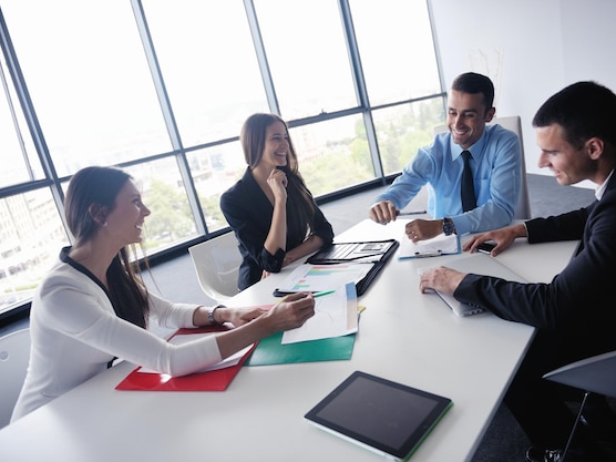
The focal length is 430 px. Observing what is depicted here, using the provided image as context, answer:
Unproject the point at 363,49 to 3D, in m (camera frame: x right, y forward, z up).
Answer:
(0.80, 6.06, 2.58)

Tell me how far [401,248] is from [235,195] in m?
0.88

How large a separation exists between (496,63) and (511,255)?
496 centimetres

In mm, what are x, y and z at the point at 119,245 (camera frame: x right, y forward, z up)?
(-652, 1505, -50)

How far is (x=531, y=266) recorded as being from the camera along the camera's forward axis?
4.69ft

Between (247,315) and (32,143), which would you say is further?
(32,143)

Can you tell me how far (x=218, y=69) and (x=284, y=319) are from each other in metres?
4.62

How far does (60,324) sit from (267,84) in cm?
473

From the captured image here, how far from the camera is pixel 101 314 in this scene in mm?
1187

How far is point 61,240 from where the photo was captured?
173 inches

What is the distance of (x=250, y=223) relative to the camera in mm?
2133

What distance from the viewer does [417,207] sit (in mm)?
2818

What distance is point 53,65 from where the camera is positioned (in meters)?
4.29

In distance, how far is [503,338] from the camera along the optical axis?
1053mm

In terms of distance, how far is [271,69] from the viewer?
17.9 feet

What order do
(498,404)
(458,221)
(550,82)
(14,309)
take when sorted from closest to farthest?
(498,404) → (458,221) → (14,309) → (550,82)

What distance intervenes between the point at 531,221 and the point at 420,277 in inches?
22.6

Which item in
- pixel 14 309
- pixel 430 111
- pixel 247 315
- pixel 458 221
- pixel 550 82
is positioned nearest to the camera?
pixel 247 315

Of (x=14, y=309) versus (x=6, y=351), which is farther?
(x=14, y=309)

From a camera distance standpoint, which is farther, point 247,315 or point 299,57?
point 299,57

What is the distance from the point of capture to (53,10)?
4272 millimetres

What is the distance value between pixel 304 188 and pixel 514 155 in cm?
109

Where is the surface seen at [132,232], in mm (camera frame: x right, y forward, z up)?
(-611, 1514, -4)
